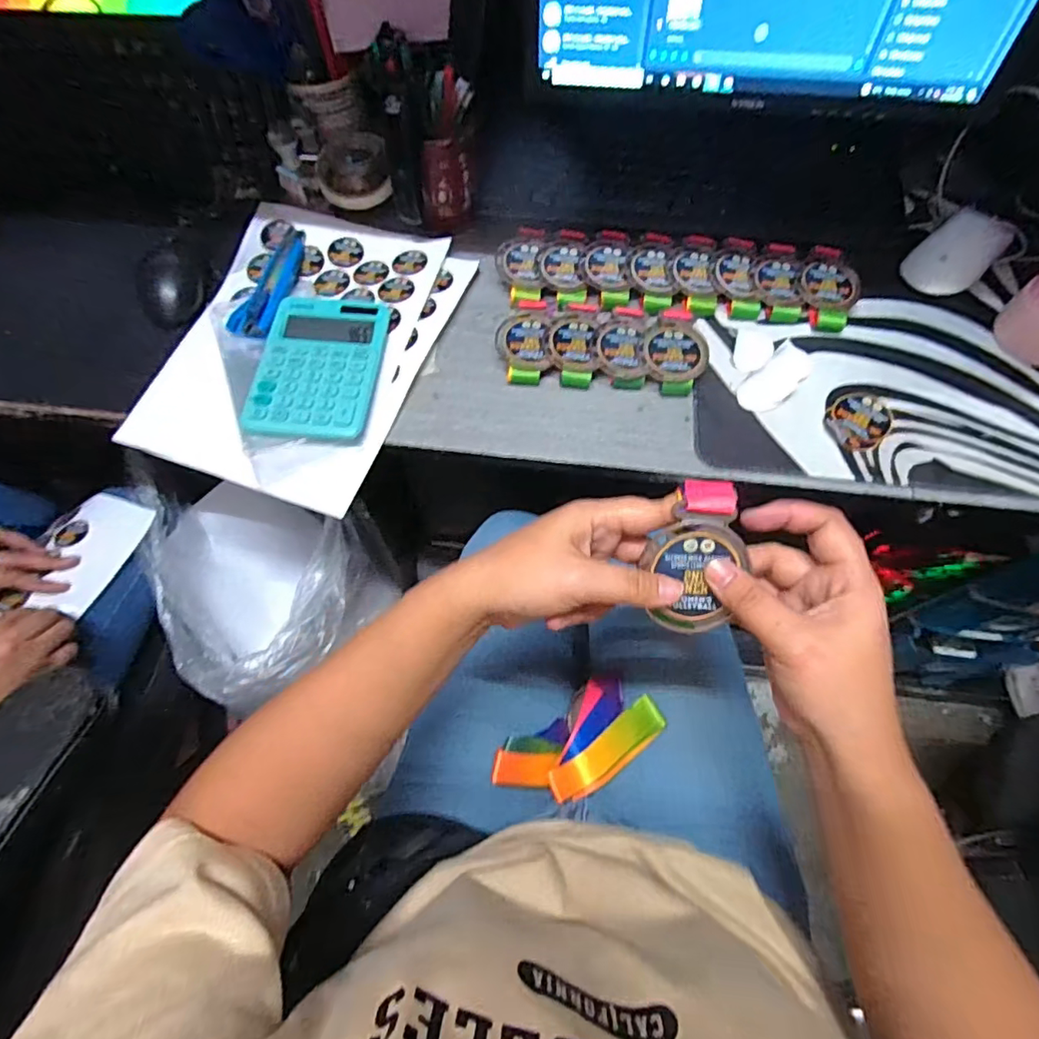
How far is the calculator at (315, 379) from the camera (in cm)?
47.8
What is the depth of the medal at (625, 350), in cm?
48.5
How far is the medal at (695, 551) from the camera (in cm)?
29.9
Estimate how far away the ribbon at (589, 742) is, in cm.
47.8
